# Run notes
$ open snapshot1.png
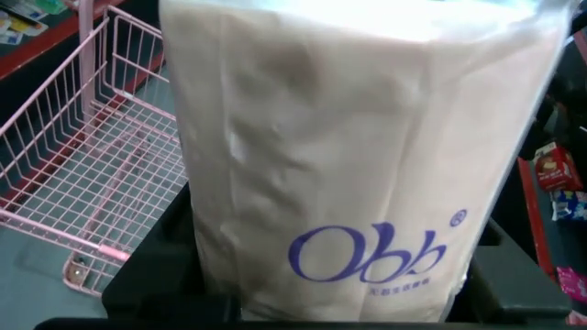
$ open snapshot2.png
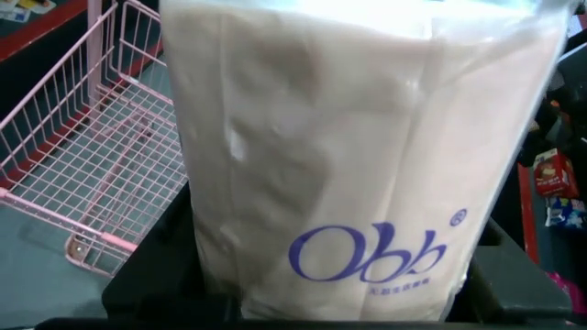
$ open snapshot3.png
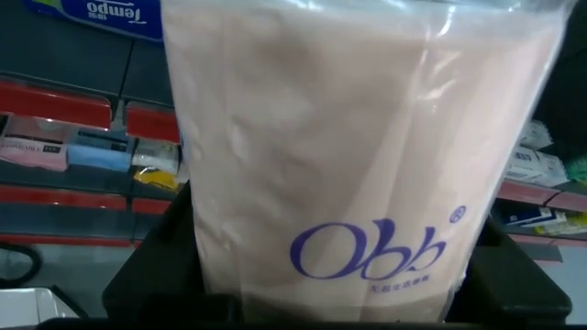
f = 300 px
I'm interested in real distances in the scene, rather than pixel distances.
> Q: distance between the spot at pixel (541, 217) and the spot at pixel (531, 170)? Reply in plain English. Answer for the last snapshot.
630 mm or so.
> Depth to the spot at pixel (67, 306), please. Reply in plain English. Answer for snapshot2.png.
Somewhere near 975 mm.
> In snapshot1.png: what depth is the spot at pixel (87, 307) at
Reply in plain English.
I'd say 985 mm.
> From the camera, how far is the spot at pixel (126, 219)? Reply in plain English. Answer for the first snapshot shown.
It's about 1134 mm away.
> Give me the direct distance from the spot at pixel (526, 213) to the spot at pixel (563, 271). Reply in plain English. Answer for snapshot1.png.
Roughly 223 mm in a straight line.
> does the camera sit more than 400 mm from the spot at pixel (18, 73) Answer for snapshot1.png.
Yes
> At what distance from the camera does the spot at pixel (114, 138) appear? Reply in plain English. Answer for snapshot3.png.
Looks like 667 mm.
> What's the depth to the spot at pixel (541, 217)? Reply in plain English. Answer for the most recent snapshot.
Maybe 1052 mm.
